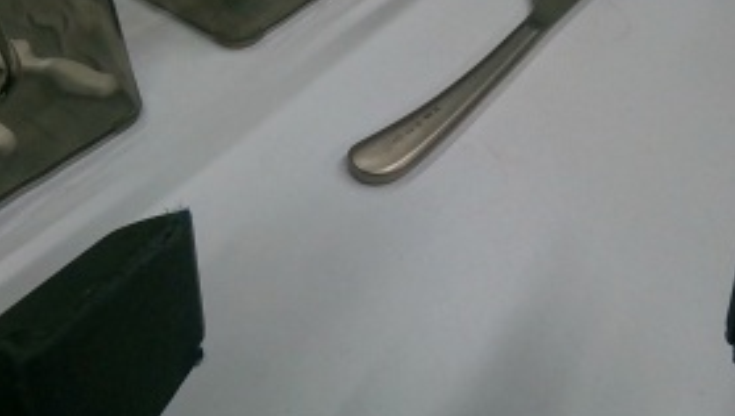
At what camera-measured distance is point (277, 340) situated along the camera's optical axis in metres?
0.153

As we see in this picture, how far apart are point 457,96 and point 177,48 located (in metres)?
0.106

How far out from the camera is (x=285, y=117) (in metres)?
0.202

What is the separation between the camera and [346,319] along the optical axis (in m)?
0.157

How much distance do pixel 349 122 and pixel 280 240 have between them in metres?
0.054

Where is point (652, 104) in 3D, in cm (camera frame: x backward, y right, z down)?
(-22.0, 11.4, -4.2)

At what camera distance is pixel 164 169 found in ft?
0.606

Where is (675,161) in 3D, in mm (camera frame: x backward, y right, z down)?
(-201, 113, -17)

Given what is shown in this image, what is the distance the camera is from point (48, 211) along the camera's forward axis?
0.172 metres

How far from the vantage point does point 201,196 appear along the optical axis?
0.588ft

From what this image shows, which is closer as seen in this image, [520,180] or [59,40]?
[59,40]

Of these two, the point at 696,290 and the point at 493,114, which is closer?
the point at 696,290

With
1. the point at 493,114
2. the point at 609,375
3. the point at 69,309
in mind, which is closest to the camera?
the point at 69,309

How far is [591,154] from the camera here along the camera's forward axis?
200 millimetres

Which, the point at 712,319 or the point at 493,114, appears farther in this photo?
the point at 493,114

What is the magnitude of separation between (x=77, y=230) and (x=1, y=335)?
11.5cm

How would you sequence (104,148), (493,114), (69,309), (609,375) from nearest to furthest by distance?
(69,309), (609,375), (104,148), (493,114)

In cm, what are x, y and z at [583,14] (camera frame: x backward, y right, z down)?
(-25.3, 9.9, -8.9)

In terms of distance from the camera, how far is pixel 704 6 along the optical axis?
266 mm

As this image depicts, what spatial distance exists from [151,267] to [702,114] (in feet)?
0.718

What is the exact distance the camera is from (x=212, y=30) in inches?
8.58

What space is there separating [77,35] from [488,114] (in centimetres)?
13.3
